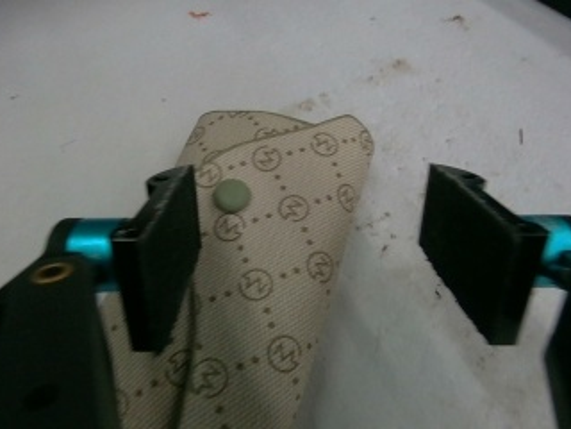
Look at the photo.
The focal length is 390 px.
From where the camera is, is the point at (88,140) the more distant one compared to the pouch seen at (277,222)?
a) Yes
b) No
a
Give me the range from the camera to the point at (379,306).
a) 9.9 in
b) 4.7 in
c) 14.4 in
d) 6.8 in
b
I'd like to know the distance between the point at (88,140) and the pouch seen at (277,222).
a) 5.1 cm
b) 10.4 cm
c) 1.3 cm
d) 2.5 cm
b
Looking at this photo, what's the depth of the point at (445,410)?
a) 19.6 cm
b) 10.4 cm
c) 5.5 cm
b
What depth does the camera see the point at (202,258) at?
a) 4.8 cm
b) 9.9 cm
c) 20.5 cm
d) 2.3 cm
b
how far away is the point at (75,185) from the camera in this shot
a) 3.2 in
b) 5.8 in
b
